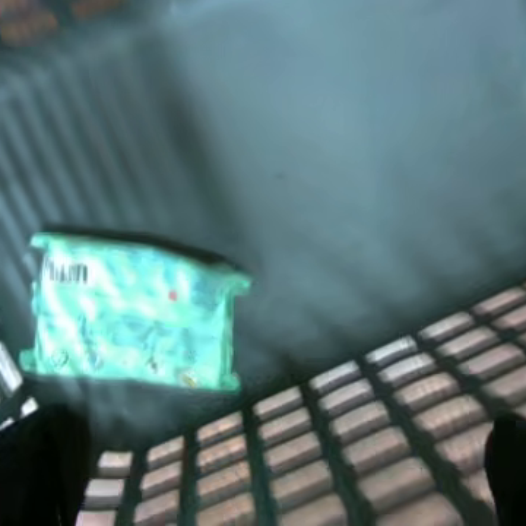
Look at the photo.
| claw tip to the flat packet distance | 18.1 cm |
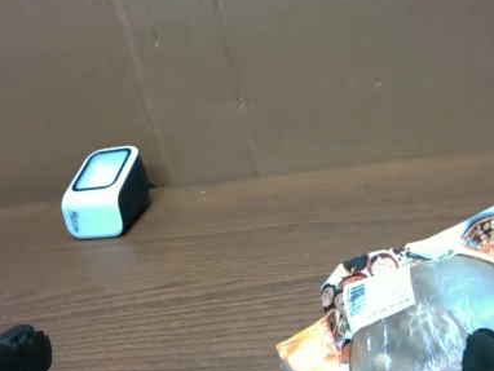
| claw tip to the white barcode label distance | 18.4 cm |
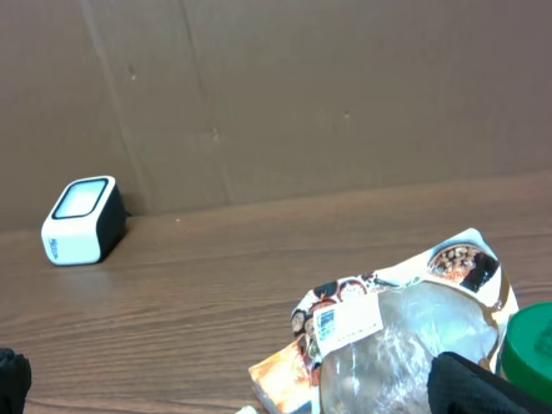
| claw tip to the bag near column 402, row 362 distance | 16.6 cm |
